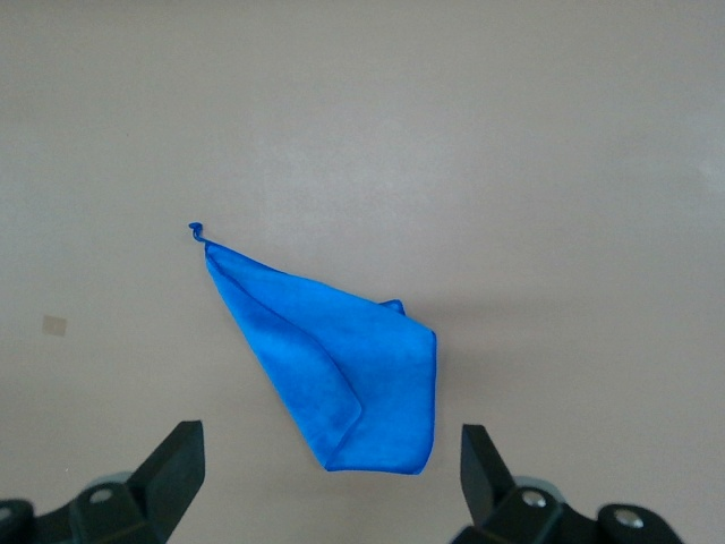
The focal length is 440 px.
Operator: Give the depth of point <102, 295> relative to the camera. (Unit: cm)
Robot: 55.7 cm
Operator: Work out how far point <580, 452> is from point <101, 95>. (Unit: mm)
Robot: 760 mm
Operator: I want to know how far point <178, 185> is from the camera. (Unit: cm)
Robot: 54.4 cm
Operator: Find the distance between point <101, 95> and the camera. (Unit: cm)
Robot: 53.5 cm
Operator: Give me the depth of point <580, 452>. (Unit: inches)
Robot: 22.5 in
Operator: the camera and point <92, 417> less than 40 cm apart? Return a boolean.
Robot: false
